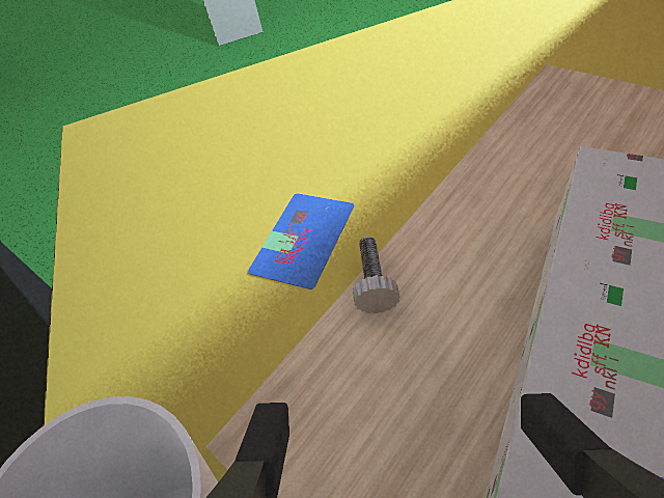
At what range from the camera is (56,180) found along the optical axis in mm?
1815

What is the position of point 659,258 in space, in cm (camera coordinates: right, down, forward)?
(15.7, 0.5, 21.8)

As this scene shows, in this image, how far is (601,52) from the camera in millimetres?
448

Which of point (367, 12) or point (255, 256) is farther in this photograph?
point (367, 12)

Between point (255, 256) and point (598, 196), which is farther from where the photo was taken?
point (255, 256)

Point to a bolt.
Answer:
(375, 286)

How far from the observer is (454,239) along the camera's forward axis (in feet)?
1.068

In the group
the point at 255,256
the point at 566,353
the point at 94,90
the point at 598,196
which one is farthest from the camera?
the point at 94,90

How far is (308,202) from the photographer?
1.219ft

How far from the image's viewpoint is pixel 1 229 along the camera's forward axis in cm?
166.7

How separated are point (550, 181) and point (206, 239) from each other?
270 mm

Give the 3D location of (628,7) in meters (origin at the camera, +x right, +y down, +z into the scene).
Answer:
(0.320, -0.261, 0.493)

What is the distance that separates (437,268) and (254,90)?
0.305m

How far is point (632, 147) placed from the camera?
35.7 centimetres

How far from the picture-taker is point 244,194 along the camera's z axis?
0.391 metres

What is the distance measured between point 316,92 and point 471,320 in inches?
11.84

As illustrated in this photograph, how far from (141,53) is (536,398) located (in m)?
2.769

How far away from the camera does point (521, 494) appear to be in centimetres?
16.5

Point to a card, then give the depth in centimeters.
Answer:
(302, 241), 34.6 centimeters
